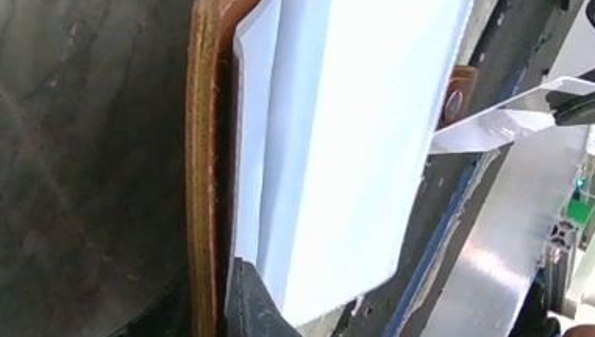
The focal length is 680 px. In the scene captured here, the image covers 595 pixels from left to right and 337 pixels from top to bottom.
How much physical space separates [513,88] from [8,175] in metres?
0.306

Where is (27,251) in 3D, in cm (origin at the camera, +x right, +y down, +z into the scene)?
(-5.0, 1.5, 12.0)

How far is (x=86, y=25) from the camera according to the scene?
0.114m

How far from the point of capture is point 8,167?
0.110 m

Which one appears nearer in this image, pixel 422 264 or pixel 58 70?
pixel 58 70

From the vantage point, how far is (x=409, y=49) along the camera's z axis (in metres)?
0.169

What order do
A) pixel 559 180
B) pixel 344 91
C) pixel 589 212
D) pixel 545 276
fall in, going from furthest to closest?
pixel 545 276 > pixel 589 212 > pixel 559 180 > pixel 344 91

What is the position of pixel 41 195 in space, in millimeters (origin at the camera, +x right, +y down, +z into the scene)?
(-46, 5, 118)

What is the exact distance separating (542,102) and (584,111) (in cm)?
1.3

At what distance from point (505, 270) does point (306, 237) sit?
1.456 ft

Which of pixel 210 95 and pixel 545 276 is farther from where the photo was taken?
pixel 545 276

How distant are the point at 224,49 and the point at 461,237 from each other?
30.2 centimetres

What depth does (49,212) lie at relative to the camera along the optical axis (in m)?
0.121

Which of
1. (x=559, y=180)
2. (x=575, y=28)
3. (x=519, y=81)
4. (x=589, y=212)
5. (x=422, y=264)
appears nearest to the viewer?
(x=422, y=264)

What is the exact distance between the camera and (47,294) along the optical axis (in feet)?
0.420

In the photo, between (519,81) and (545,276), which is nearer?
(519,81)

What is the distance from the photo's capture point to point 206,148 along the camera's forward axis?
103 millimetres

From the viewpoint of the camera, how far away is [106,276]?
0.142 m

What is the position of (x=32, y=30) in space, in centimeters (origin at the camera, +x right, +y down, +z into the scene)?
(-4.2, -2.2, 10.5)

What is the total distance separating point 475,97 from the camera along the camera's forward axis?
1.062 feet

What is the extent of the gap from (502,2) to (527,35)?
0.050m

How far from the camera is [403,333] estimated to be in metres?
0.346

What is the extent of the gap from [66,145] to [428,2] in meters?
0.094
